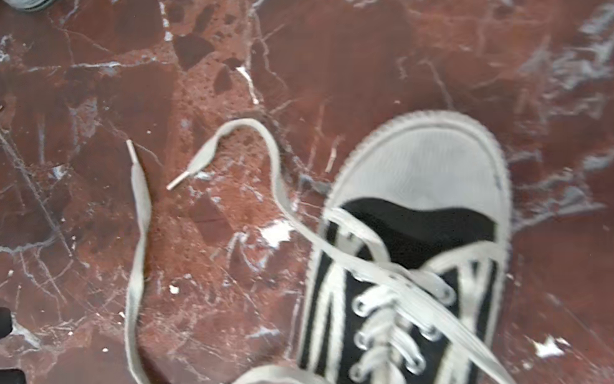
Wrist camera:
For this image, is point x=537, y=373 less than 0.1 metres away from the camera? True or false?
False.
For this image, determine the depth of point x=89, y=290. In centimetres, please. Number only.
29.1
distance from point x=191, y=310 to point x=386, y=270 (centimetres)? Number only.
14.2
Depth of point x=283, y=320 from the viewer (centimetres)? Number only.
24.7
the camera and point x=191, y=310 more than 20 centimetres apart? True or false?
True.
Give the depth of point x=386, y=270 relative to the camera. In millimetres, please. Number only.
184
